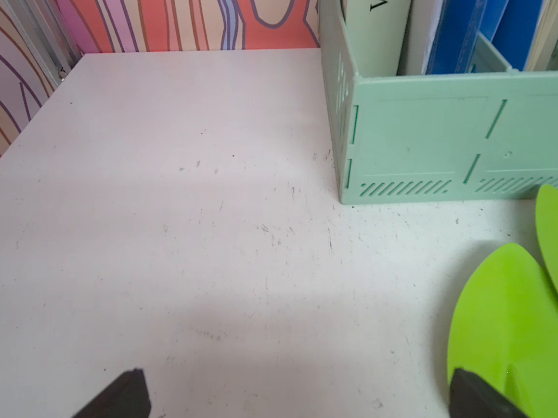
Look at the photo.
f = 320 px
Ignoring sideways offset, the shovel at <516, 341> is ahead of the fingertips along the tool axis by 56 mm.
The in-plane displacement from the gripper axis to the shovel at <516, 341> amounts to 113 mm to the right and 44 mm down.
